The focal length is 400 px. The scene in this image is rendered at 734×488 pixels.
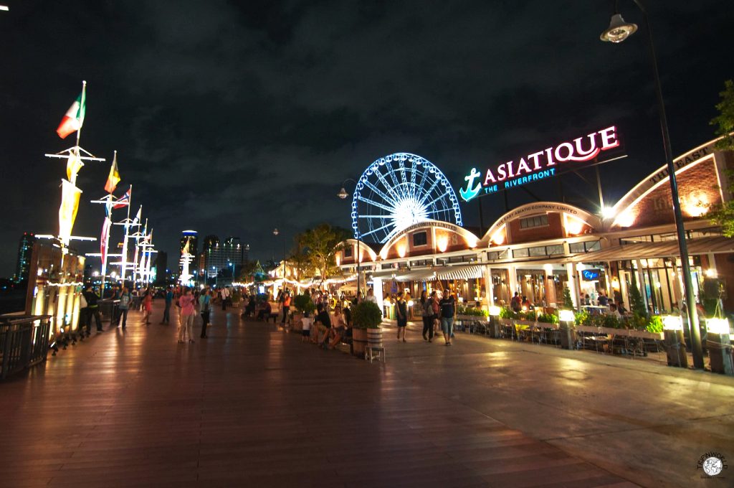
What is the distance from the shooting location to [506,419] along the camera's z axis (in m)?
5.80

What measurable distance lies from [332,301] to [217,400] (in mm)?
18428

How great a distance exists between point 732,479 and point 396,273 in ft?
71.3

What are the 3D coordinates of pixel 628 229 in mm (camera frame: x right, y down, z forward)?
(12046, -677, 18297)

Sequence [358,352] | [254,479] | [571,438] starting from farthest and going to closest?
1. [358,352]
2. [571,438]
3. [254,479]

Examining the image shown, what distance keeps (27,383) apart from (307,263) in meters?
26.9

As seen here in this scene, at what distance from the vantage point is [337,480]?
383 cm

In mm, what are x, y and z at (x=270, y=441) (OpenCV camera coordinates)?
(-1168, 2393, 4809)

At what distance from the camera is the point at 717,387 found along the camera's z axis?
760cm

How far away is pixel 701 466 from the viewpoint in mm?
4227

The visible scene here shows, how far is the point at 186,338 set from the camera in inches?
560

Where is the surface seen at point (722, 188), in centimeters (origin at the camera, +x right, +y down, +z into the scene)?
(1359, -212, 1518)

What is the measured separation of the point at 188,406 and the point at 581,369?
844cm

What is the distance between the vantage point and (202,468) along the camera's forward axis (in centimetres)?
404

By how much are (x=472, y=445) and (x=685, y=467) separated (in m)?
2.19

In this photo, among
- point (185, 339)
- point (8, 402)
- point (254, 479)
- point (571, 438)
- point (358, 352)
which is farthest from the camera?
point (185, 339)

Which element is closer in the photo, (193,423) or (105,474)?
(105,474)

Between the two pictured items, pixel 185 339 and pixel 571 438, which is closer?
pixel 571 438

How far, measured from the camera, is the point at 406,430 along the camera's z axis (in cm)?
530

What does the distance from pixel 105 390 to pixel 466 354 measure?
896cm

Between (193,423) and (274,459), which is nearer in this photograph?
(274,459)

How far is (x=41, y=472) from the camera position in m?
3.90

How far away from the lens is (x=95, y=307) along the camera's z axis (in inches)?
616
